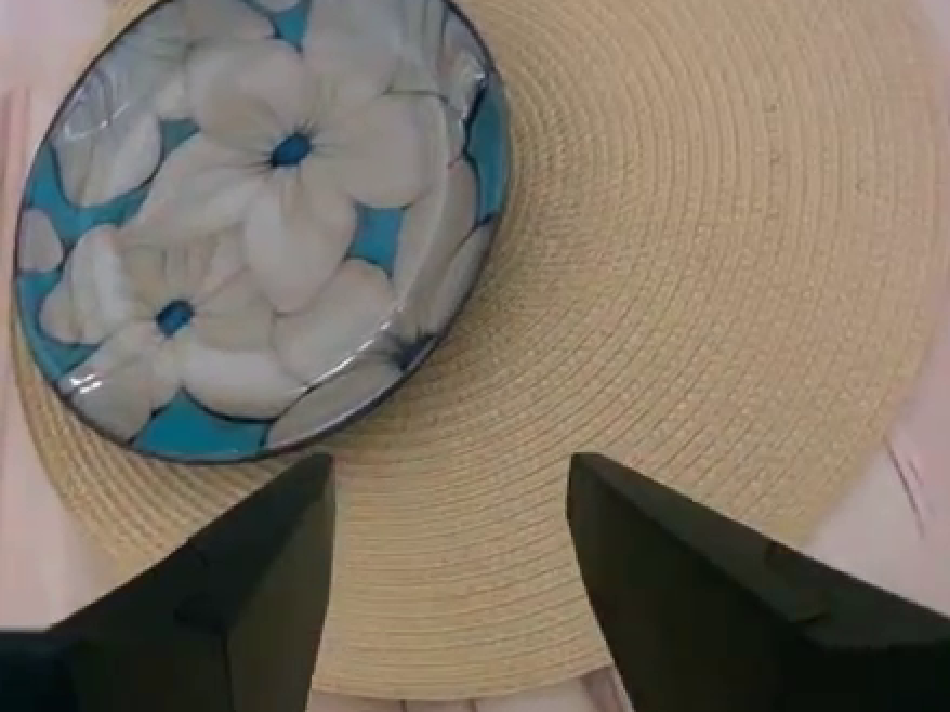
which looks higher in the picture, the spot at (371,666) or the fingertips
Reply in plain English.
In the picture, the fingertips appear higher than the spot at (371,666).
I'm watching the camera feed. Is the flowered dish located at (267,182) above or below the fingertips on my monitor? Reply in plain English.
The flowered dish located at (267,182) appears above the fingertips in the frame.
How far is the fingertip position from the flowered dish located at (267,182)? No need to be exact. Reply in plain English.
Roughly 0.21 metres.
